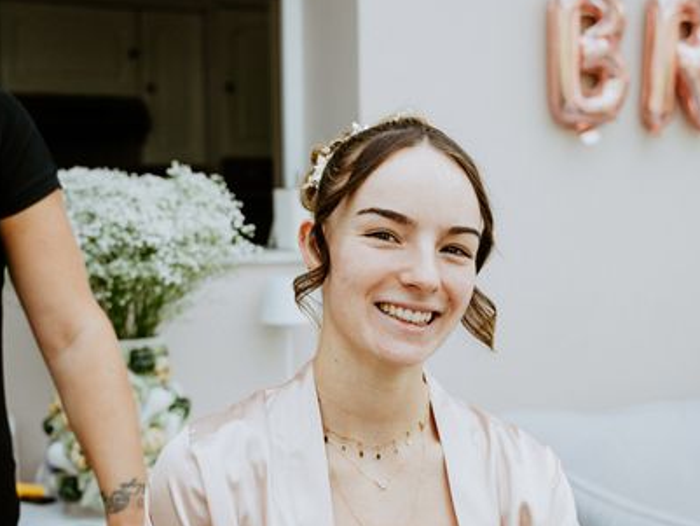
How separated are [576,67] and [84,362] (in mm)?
1881

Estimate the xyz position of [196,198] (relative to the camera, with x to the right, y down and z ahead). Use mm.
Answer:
(-311, -130, 2313)

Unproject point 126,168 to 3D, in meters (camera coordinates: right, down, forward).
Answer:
(-1.05, -0.44, 5.41)

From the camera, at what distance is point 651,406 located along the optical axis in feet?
9.91

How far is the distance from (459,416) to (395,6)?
170 centimetres

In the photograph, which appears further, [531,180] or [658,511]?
[531,180]

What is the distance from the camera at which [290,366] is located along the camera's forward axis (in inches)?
109

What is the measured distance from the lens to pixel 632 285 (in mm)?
3268

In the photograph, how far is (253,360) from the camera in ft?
9.01

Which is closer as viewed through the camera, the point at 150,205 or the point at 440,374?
the point at 150,205

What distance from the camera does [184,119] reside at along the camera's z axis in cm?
560

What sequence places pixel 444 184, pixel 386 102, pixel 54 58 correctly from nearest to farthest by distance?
pixel 444 184 → pixel 386 102 → pixel 54 58

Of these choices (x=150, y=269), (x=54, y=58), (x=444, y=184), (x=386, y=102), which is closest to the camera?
(x=444, y=184)

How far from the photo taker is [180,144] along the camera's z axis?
5.59 meters

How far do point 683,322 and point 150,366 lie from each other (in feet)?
5.82

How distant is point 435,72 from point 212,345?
918 millimetres

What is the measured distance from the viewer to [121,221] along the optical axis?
2.19 m

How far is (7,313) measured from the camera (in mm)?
2503

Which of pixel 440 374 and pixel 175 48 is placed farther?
pixel 175 48

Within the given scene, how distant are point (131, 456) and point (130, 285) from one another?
0.75 m

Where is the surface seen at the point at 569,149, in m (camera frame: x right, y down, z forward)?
(0.61, -0.32, 3.14)

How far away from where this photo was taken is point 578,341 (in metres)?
3.21

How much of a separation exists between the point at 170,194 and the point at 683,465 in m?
1.41
